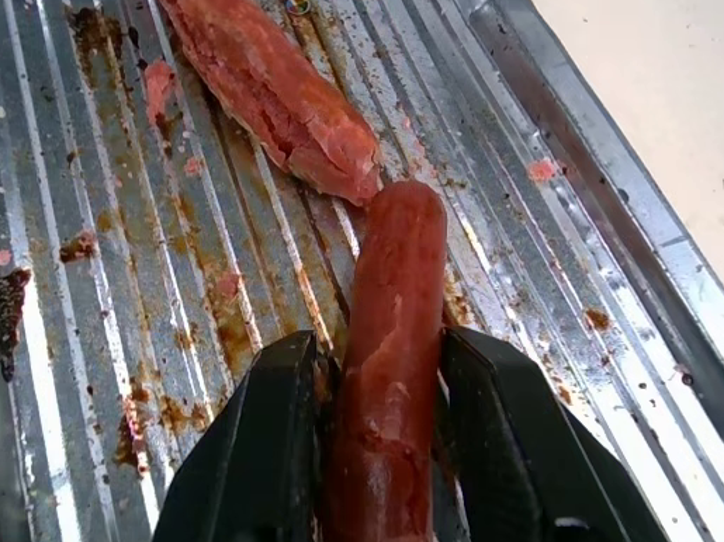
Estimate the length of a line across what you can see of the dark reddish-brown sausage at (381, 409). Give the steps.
Physical span ≈ 1.6 cm
Edges: (334, 408), (433, 411)
Span in the image = √((433 − 334)² + (411 − 408)²) = 99 px
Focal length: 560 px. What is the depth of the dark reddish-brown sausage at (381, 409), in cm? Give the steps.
Distance from the camera = focal length × physical span ÷ span in the image = 560 × 1.6 ÷ 99 = 9.1 cm
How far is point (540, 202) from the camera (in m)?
0.13
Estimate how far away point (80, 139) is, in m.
0.13
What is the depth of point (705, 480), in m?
0.11
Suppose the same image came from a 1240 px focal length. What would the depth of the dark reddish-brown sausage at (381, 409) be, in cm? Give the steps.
Distance from the camera = focal length × physical span ÷ span in the image = 1240 × 1.6 ÷ 99 = 20.0 cm
